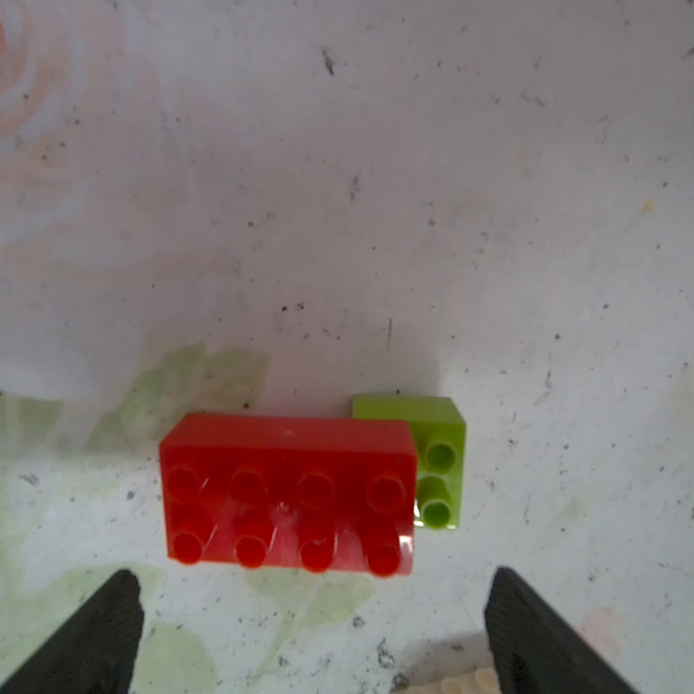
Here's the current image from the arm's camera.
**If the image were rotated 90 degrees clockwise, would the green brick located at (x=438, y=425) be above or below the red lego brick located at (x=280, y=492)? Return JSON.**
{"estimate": "below"}

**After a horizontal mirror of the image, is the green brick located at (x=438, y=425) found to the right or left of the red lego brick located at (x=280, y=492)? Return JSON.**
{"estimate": "left"}

